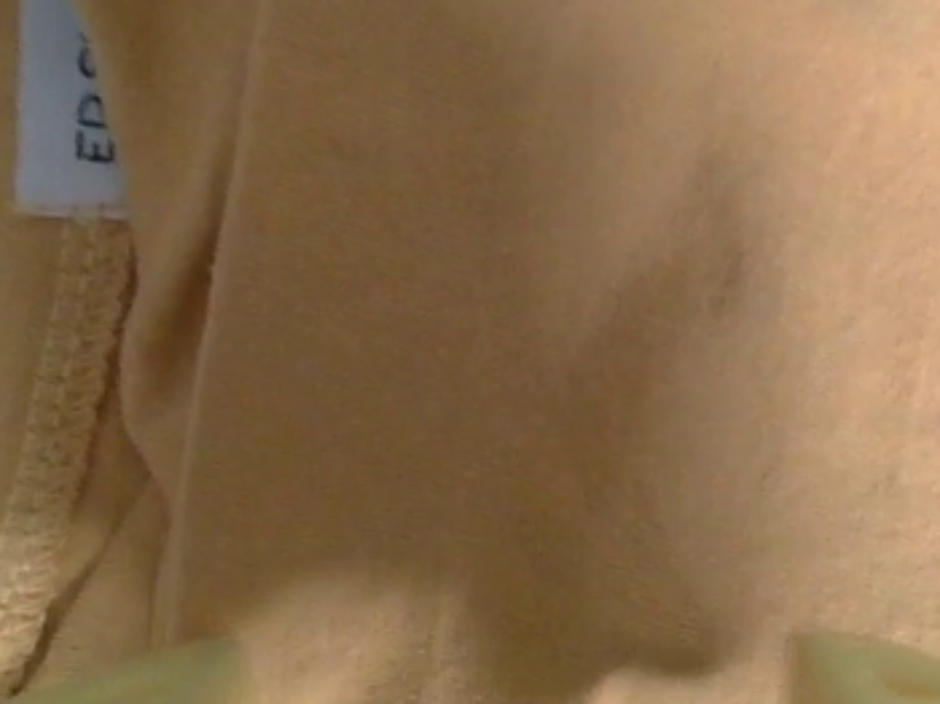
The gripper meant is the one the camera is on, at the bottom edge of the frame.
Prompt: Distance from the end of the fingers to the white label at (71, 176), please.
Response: 64 mm

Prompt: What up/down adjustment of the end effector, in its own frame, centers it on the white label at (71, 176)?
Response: up: 38 mm

